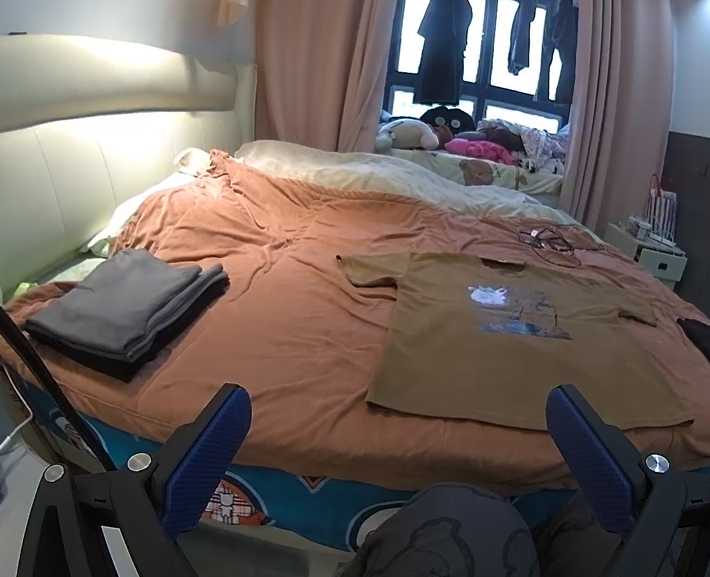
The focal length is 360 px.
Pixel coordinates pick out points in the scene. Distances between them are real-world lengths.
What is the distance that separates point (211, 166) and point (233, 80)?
77.6cm

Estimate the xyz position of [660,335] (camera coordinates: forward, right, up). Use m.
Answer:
(0.505, 0.597, -0.099)

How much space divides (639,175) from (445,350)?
2.015 m

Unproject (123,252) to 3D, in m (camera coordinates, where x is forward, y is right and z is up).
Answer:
(0.648, -0.502, 0.073)

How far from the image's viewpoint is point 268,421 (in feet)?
1.263

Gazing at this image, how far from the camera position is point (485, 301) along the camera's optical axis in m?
0.690

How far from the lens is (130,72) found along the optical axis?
2.658ft

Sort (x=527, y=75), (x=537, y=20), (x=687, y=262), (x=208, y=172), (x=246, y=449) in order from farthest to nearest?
(x=527, y=75) → (x=537, y=20) → (x=687, y=262) → (x=208, y=172) → (x=246, y=449)

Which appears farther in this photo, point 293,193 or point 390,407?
point 293,193

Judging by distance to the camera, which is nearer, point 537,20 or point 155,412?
point 155,412

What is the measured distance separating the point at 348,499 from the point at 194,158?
1.135 m

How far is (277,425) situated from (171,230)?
63.8 cm

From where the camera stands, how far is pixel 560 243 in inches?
44.32

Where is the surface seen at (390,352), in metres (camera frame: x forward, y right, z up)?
(0.514, 0.052, -0.093)

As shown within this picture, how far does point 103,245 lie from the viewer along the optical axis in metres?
0.779

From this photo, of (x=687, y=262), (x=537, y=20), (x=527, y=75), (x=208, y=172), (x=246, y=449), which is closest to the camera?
(x=246, y=449)

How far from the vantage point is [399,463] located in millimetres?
359

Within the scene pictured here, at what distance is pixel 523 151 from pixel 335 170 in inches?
49.51

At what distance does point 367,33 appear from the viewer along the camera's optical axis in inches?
56.71

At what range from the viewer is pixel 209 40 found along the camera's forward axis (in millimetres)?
1271

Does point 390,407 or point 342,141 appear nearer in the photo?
point 390,407

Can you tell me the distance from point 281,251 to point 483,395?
0.642 metres

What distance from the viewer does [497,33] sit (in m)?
2.084
